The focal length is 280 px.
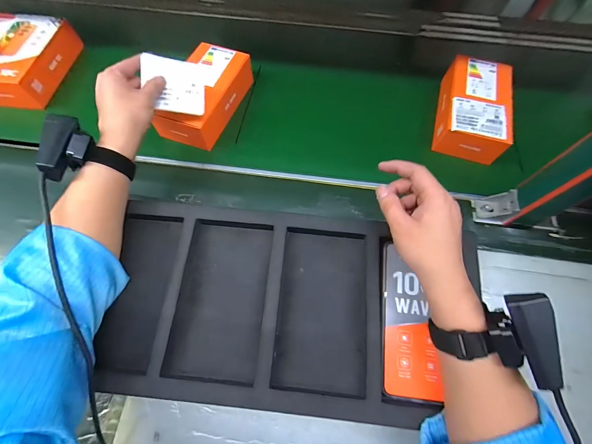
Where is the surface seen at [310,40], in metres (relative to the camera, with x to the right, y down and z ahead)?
(0.040, -0.490, 0.743)

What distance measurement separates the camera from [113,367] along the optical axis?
0.294 metres

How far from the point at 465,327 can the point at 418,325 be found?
7.3cm

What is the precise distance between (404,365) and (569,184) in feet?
0.949

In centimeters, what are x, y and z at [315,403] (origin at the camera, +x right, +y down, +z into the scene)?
(2.1, 18.9, 28.7)

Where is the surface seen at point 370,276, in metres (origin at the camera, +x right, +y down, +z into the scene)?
(0.089, 0.065, 0.329)

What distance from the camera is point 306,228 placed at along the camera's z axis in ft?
1.159

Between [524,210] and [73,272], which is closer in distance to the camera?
[73,272]

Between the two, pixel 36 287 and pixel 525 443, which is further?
pixel 36 287

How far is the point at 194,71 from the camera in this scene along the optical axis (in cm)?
44.9

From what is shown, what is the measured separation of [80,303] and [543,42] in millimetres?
993

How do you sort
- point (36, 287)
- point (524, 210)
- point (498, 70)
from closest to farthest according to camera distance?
point (36, 287)
point (524, 210)
point (498, 70)

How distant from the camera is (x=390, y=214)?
0.287m

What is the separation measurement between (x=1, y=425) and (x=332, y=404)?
0.852 ft

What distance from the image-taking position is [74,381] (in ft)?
0.799

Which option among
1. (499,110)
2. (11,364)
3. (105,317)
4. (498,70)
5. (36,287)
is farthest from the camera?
(498,70)

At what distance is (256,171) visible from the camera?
460mm

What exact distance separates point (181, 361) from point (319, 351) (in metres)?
0.156

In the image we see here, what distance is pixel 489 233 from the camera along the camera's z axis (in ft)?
1.406

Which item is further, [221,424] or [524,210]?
[524,210]

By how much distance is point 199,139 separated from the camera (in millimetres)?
441

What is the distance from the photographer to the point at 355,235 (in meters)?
0.351

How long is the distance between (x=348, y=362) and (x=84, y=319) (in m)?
0.273
